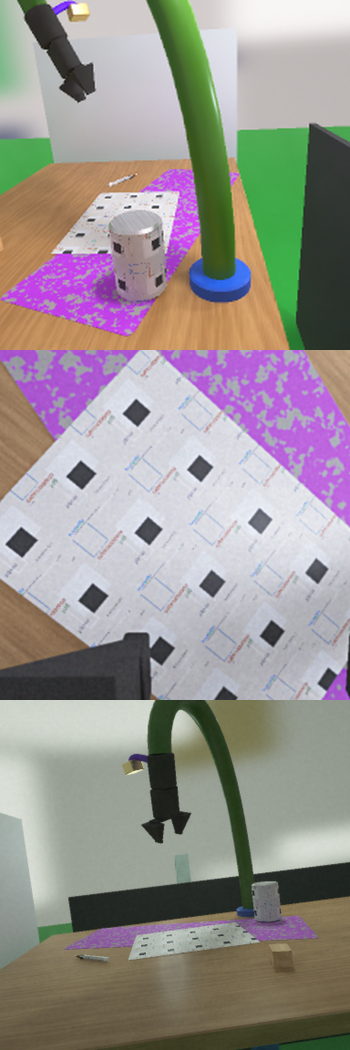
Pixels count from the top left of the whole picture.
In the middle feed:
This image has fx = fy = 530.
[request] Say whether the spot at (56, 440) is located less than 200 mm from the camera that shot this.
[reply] nope
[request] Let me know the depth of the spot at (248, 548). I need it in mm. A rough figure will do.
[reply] ~430 mm
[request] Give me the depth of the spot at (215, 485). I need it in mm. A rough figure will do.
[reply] ~429 mm
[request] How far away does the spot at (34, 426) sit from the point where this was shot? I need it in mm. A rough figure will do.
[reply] ~405 mm
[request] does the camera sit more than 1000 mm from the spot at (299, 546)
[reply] nope
